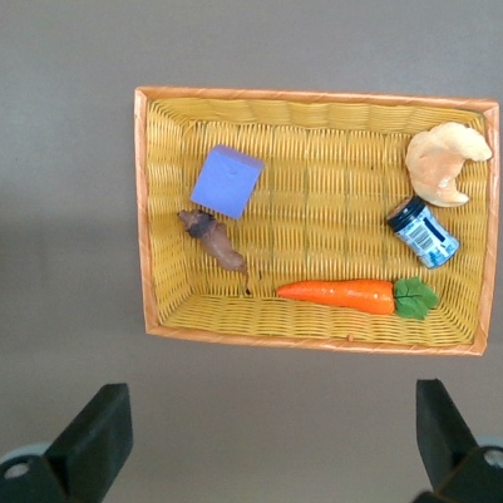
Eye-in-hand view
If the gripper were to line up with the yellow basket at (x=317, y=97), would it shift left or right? right
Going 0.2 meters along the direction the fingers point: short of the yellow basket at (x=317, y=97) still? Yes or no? yes
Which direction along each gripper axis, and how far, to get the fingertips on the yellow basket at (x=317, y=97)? right 0.025 meters / up 0.138 meters / forward 0.361 meters
